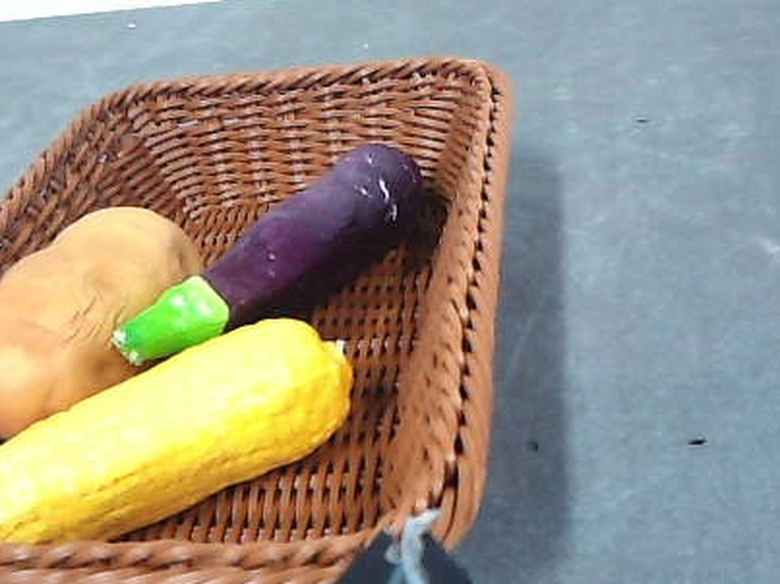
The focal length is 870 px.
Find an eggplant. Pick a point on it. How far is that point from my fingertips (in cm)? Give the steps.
Where the fingertips would meet: pixel (413, 548), depth: about 13.4 cm
Eggplant: pixel (314, 242), depth: about 30.2 cm
Ahead = object depth - fingertip depth = 30.2 - 13.4 = 16.8 cm
Right of the fingertips: about -3.4 cm
Down from the fingertips: about -7.4 cm
Distance = sqrt(ahead^2 + right^2 + down^2) = sqrt(16.8^2 + (-3.4)^2 + (-7.4)^2) = 18.7 cm
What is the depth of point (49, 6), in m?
0.74
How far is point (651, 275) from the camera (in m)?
0.36
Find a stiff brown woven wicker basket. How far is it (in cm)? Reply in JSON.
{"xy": [198, 149], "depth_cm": 41.0}
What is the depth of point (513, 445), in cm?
29.3
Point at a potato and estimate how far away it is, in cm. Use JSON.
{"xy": [35, 352], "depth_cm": 25.7}
